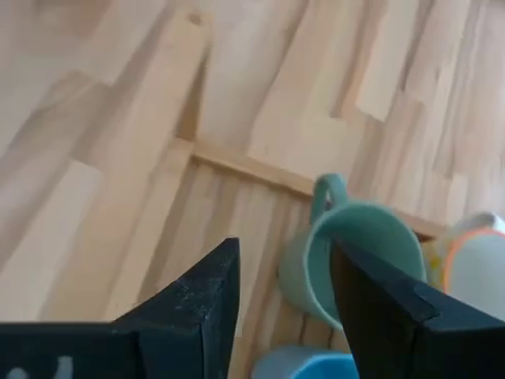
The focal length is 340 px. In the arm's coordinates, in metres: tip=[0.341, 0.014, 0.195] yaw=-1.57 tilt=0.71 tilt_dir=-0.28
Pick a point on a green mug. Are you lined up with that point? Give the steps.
Green mug: at (383, 234)
Going straight down, the gripper lands at: (212, 284)
Offset right in the picture ≈ 0.118 m
Offset up in the picture ≈ 0.034 m
Picture right, in the arm's axes = (cos(yaw), sin(yaw)) = (cos(-1.57), sin(-1.57)) = (0.001, -1.000)
Picture up, in the arm's axes = (-sin(yaw), cos(yaw)) = (1.000, 0.001)
Move = offset right × picture right + offset up × picture up = 0.118 × (0.001, -1.000) + 0.034 × (1.000, 0.001) = (0.034, -0.118) m
Target = tip + move = (0.341, 0.014) + (0.034, -0.118) = (0.375, -0.104) m
Distance to move = √(0.034² + (-0.118)²) = 0.123 m
Lined up (within 0.02 m)? 0.123 ≥ 0.02, so no
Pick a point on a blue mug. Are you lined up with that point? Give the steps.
Blue mug: at (307, 363)
Going straight down, the gripper lands at: (212, 284)
Offset right in the picture ≈ 0.060 m
Offset up in the picture ≈ -0.056 m
Picture right, in the arm's axes = (cos(yaw), sin(yaw)) = (cos(-1.57), sin(-1.57)) = (0.001, -1.000)
Picture up, in the arm's axes = (-sin(yaw), cos(yaw)) = (1.000, 0.001)
Move = offset right × picture right + offset up × picture up = 0.060 × (0.001, -1.000) + (-0.056) × (1.000, 0.001) = (-0.056, -0.060) m
Target = tip + move = (0.341, 0.014) + (-0.056, -0.060) = (0.285, -0.046) m
Distance to move = √((-0.056)² + (-0.060)²) = 0.082 m
Lined up (within 0.02 m)? 0.082 ≥ 0.02, so no
